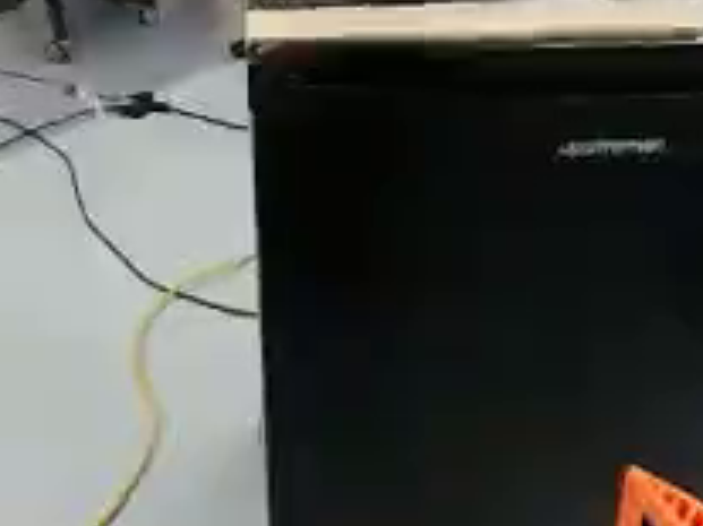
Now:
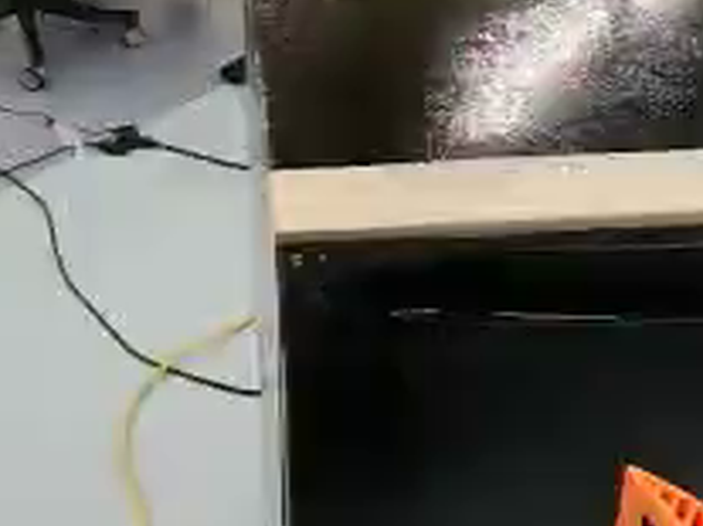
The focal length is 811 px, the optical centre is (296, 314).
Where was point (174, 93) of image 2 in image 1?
[187, 65]
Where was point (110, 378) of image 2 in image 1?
[125, 301]
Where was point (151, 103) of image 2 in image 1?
[165, 73]
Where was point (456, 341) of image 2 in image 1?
[370, 115]
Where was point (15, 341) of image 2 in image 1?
[41, 270]
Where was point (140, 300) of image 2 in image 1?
[154, 239]
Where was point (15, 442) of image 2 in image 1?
[42, 351]
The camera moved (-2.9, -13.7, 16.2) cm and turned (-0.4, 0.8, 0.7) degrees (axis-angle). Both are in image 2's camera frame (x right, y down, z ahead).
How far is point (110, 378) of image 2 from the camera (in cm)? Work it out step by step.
In image 1: (125, 301)
Lens distortion: small
With the camera's turn undone = (125, 301) rotated by (0.4, -0.8, -0.7) degrees = (113, 297)
Disparity in y = 297 - 378 = -81 px
Pixels from centre = 297 - 314 = -17 px
Depth = (focal length * move down - pixels from centre * move ahead) / disparity = (811 * (-13.7) - (-17) * 16.2) / (-81) = (-11110.7 - (-275.4)) / (-81) = -10835.3 / (-81) = 133.8 cm
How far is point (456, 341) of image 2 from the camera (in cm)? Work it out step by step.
In image 1: (370, 115)
Lens distortion: small
With the camera's turn undone = (370, 115) rotated by (0.4, -0.8, -0.7) degrees = (356, 108)
Disparity in y = 108 - 341 = -233 px
Pixels from centre = 108 - 314 = -206 px
Depth = (focal length * move down - pixels from centre * move ahead) / disparity = (811 * (-13.7) - (-206) * 16.2) / (-233) = (-11110.7 - (-3337.2)) / (-233) = -7773.5 / (-233) = 33.4 cm
